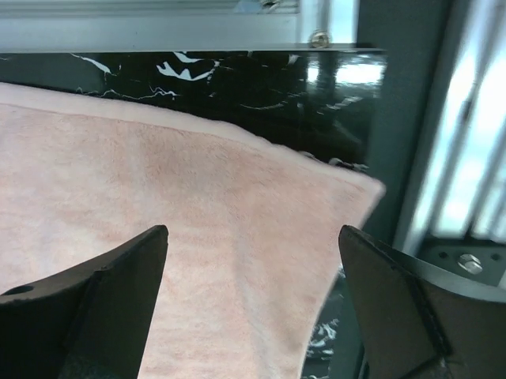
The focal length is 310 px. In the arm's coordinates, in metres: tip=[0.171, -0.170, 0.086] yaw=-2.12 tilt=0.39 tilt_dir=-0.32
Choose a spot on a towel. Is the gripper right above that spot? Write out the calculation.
Towel: at (97, 170)
Spot straight below the gripper: (264, 165)
Offset right in the image: about -0.127 m
Offset up in the image: about -0.005 m
Image right, in the arm's axes = (cos(yaw), sin(yaw)) = (cos(-2.12), sin(-2.12)) = (-0.522, -0.853)
Image up, in the arm's axes = (-sin(yaw), cos(yaw)) = (0.853, -0.522)
Move = offset right * image right + offset up * image up = -0.127 * (-0.522, -0.853) + (-0.005) * (0.853, -0.522) = (0.062, 0.111) m
Goal = tip + move = (0.171, -0.170) + (0.062, 0.111) = (0.233, -0.059) m
Length of the move = sqrt(0.062^2 + 0.111^2) = 0.127 m
Lined up (within 0.02 m)? 0.127 >= 0.02, so no
